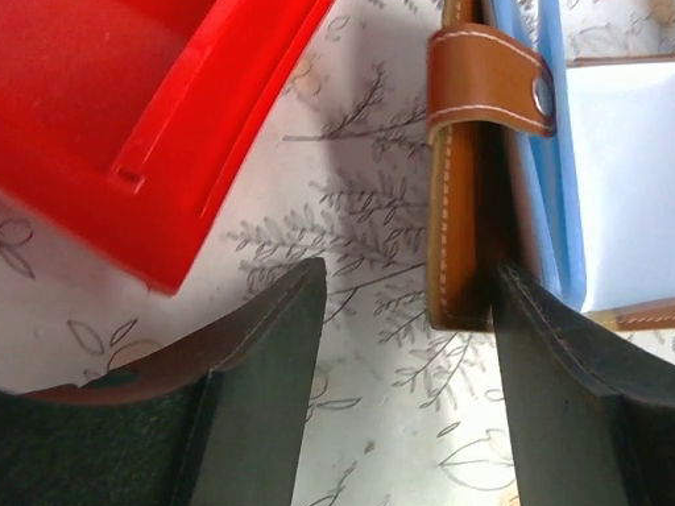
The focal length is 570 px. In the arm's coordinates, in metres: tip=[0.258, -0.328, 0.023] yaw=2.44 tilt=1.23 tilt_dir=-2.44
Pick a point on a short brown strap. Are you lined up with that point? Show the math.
Short brown strap: at (487, 73)
Where the gripper would land if lowered vertically: (409, 272)
Gap right in the picture ≈ 0.000 m
Gap up in the picture ≈ 0.038 m
Picture right, in the arm's axes = (cos(yaw), sin(yaw)) = (cos(2.44), sin(2.44)) = (-0.764, 0.645)
Picture up, in the arm's axes = (-sin(yaw), cos(yaw)) = (-0.645, -0.764)
Move = gap right × picture right + gap up × picture up = 0.000 × (-0.764, 0.645) + 0.038 × (-0.645, -0.764) = (-0.025, -0.029) m
Target = tip + move = (0.258, -0.328) + (-0.025, -0.029) = (0.233, -0.357) m
Length of the move = √((-0.025)² + (-0.029)²) = 0.038 m
Lined up (within 0.02 m)? 0.038 ≥ 0.02, so no
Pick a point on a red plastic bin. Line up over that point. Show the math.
Red plastic bin: at (91, 11)
Where the gripper would land if lowered vertically: (409, 272)
Gap right in the picture ≈ -0.087 m
Gap up in the picture ≈ 0.065 m
Picture right, in the arm's axes = (cos(yaw), sin(yaw)) = (cos(2.44), sin(2.44)) = (-0.764, 0.645)
Picture up, in the arm's axes = (-sin(yaw), cos(yaw)) = (-0.645, -0.764)
Move = gap right × picture right + gap up × picture up = -0.087 × (-0.764, 0.645) + 0.065 × (-0.645, -0.764) = (0.025, -0.106) m
Target = tip + move = (0.258, -0.328) + (0.025, -0.106) = (0.283, -0.434) m
Length of the move = √(0.025² + (-0.106)²) = 0.109 m
Lined up before moving (within 0.02 m)? 0.109 ≥ 0.02, so no
